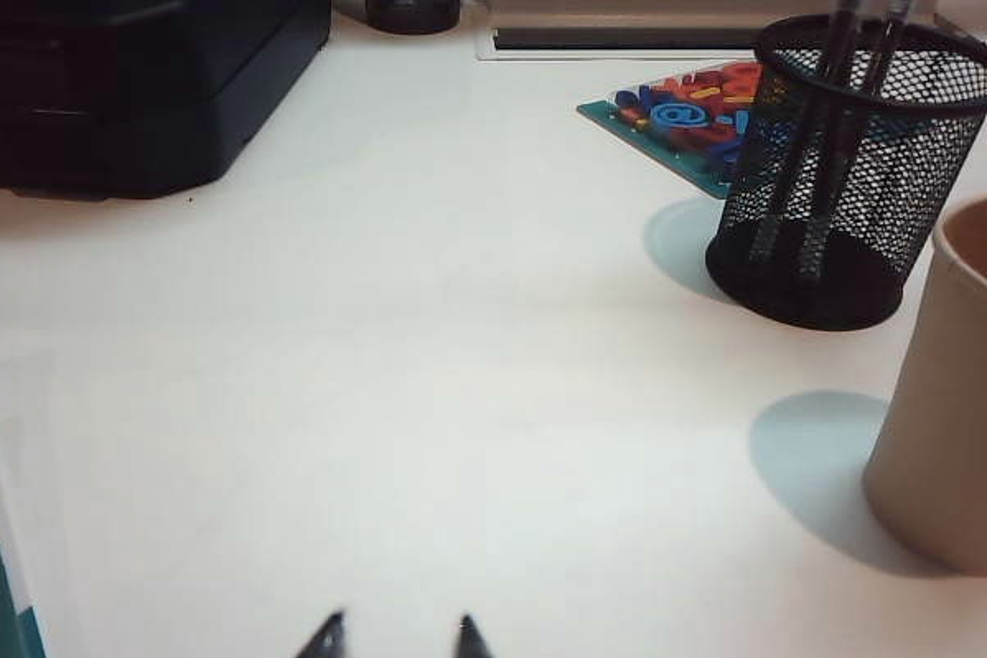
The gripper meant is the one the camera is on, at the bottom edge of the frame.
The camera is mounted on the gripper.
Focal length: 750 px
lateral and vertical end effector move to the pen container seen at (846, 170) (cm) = right 13.9, up 0.4
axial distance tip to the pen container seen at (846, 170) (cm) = 20.0
